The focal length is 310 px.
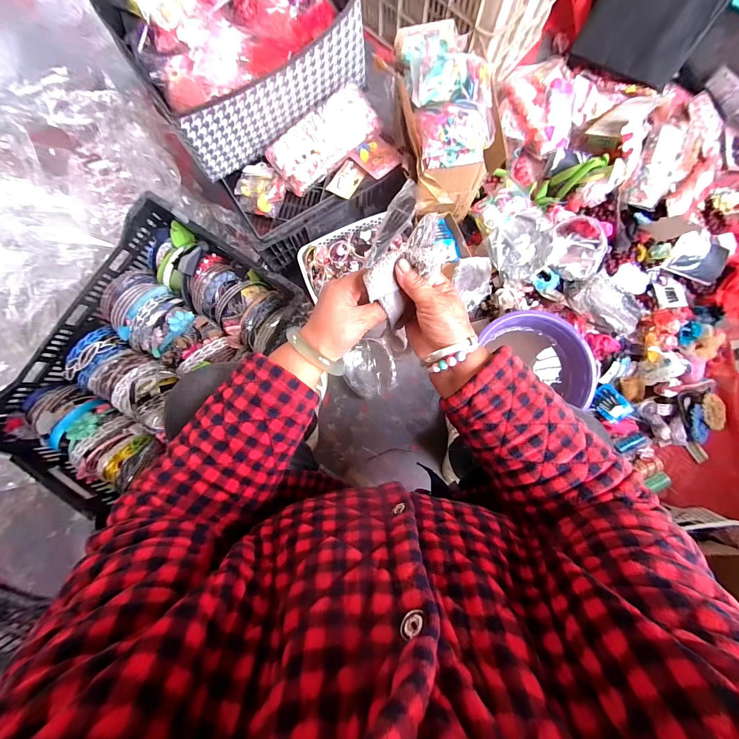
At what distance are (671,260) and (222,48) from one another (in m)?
1.150

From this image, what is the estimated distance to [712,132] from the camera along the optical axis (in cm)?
88.6

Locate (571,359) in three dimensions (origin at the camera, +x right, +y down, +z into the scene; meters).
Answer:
(0.496, -0.024, 0.762)

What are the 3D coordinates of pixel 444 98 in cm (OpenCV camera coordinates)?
(13.8, -49.7, 57.0)

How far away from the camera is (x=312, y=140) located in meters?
0.620

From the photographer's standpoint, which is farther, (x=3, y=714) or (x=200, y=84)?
(x=200, y=84)

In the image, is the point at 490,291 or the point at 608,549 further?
the point at 490,291

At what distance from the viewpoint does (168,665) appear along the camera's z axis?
14.6 centimetres

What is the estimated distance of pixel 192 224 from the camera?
659 millimetres

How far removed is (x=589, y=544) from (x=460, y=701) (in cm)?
16.6

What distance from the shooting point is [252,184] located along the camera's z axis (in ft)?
2.167

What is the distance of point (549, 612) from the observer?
7.86 inches

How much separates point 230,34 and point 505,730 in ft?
2.922

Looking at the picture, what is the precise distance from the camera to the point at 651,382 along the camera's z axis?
75.7 centimetres

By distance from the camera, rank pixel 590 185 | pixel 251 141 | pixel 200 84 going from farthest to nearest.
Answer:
1. pixel 590 185
2. pixel 251 141
3. pixel 200 84

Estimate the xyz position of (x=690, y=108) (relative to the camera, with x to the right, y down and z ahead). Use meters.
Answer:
(0.908, -0.738, 0.878)

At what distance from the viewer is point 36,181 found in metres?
0.760

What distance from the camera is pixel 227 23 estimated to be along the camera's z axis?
540mm

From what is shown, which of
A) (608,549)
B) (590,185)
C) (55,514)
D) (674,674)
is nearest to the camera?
(674,674)

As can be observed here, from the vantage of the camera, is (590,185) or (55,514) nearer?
(590,185)

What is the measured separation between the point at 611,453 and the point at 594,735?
0.695 ft

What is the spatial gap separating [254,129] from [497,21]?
24.37 inches

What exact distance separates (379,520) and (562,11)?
141.8cm
